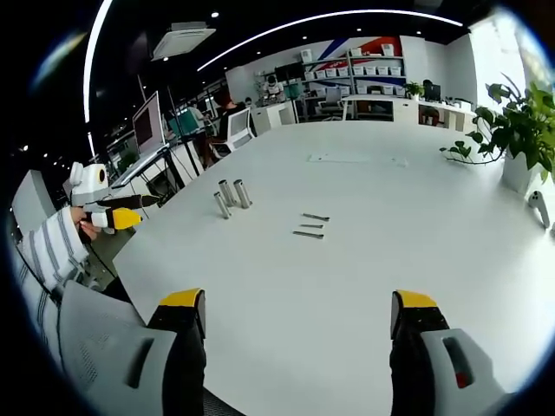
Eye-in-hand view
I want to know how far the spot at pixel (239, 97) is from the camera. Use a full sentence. Relative to the camera, the spot at pixel (239, 97) sits at a depth of 497.9 centimeters.
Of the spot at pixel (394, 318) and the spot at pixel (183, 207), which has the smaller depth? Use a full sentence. Of the spot at pixel (394, 318) and the spot at pixel (183, 207), the camera is closer to the spot at pixel (394, 318).
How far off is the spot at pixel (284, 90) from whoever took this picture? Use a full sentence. The z-distance from the camera to the spot at pixel (284, 90) is 353.7 centimeters.
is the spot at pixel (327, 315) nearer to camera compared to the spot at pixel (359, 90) yes
